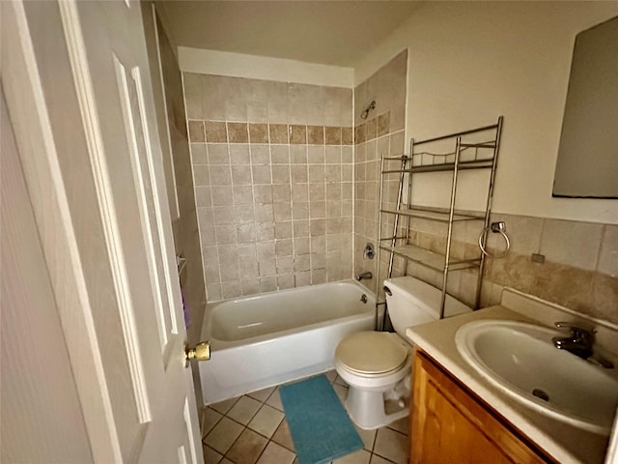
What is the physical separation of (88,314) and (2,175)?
16 centimetres

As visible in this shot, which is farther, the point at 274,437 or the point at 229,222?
the point at 229,222

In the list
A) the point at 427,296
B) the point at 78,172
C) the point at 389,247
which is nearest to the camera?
the point at 78,172

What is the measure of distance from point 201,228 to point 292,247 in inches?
31.9

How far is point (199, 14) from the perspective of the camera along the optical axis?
5.09 ft

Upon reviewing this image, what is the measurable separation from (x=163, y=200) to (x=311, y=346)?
1506 mm

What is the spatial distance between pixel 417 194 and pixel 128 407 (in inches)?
66.3

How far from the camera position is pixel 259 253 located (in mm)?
2355

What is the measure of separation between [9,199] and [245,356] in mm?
1691

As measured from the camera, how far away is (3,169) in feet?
0.73

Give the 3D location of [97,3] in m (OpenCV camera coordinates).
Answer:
(-0.32, -0.34, 0.39)

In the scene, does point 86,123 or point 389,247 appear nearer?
point 86,123

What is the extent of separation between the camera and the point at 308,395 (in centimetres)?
172

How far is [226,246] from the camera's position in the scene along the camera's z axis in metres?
2.26

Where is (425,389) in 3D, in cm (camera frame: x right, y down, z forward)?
(42, 57, 94)

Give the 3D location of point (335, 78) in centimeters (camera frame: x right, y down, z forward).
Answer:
(23, -134, 227)

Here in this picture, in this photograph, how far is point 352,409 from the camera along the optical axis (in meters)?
1.56

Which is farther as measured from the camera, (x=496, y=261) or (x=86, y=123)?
(x=496, y=261)

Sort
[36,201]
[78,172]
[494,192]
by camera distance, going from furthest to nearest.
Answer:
[494,192]
[78,172]
[36,201]

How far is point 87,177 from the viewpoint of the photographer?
0.32 m

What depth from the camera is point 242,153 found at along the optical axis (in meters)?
2.17

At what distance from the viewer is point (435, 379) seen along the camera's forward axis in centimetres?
89

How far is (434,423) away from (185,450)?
2.64 feet
